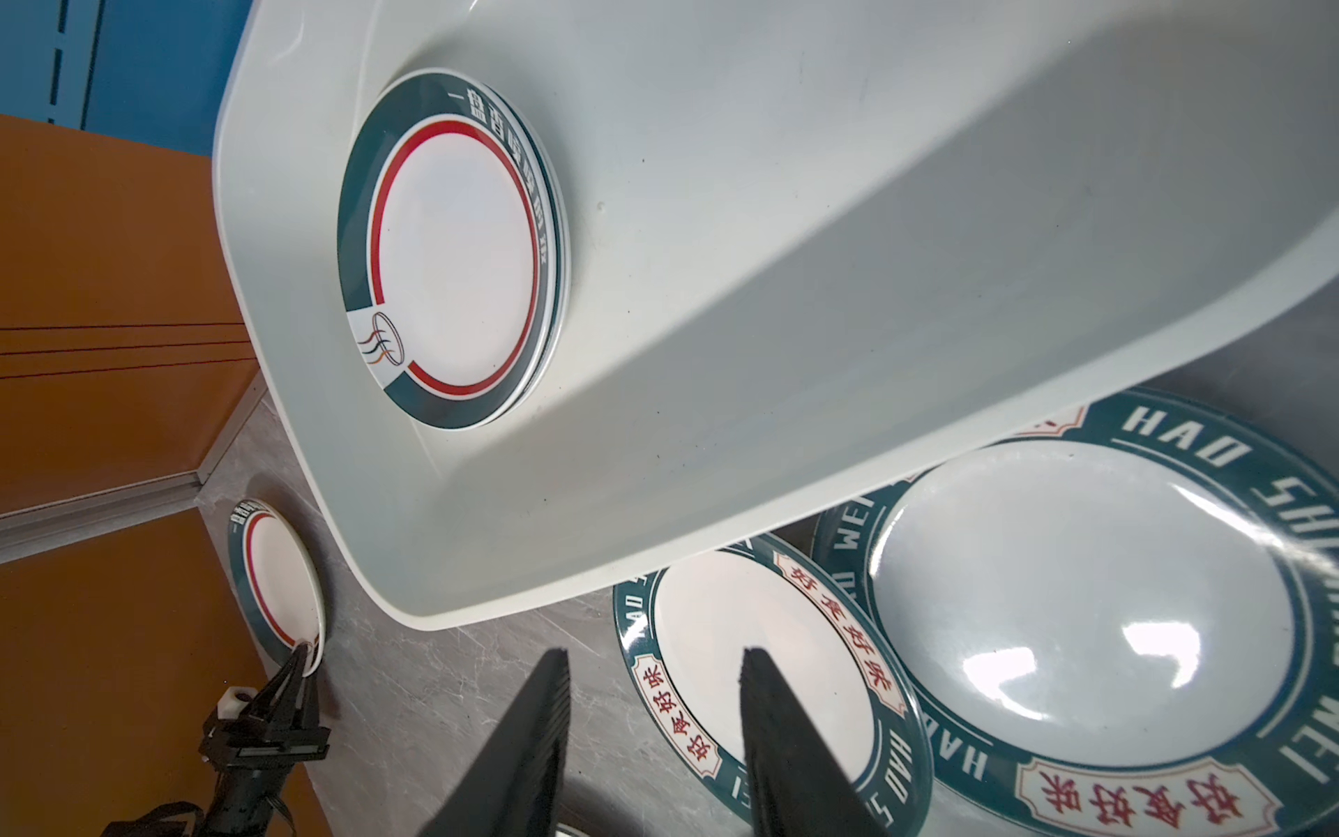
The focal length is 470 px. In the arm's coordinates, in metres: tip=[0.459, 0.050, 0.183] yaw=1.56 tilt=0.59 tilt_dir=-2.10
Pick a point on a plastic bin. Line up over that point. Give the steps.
Plastic bin: at (797, 290)
Going straight down, the gripper lands at: (760, 527)
Offset right in the picture ~ -0.012 m (measured in the arm's xy plane; from this camera angle, the point appears right of the landing spot)
Offset up in the picture ~ 0.076 m
Picture right, in the arm's axes = (cos(yaw), sin(yaw)) = (cos(1.56), sin(1.56)) = (0.011, 1.000)
Picture up, in the arm's axes = (-sin(yaw), cos(yaw)) = (-1.000, 0.011)
Move = offset right * picture right + offset up * picture up = -0.012 * (0.011, 1.000) + 0.076 * (-1.000, 0.011) = (-0.076, -0.011) m
Goal = tip + move = (0.459, 0.050) + (-0.076, -0.011) = (0.383, 0.039) m
Length of the move = sqrt((-0.076)**2 + (-0.011)**2) = 0.077 m
Lined up before moving (within 0.02 m)? 0.077 >= 0.02, so no
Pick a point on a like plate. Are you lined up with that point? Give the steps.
Like plate: at (457, 246)
Going straight down, the gripper lands at: (760, 527)
Offset right in the picture ~ -0.222 m
Offset up in the picture ~ 0.104 m
Picture right, in the arm's axes = (cos(yaw), sin(yaw)) = (cos(1.56), sin(1.56)) = (0.011, 1.000)
Picture up, in the arm's axes = (-sin(yaw), cos(yaw)) = (-1.000, 0.011)
Move = offset right * picture right + offset up * picture up = -0.222 * (0.011, 1.000) + 0.104 * (-1.000, 0.011) = (-0.106, -0.221) m
Goal = tip + move = (0.459, 0.050) + (-0.106, -0.221) = (0.353, -0.171) m
Length of the move = sqrt((-0.106)**2 + (-0.221)**2) = 0.245 m
Lined up (within 0.02 m)? 0.245 >= 0.02, so no
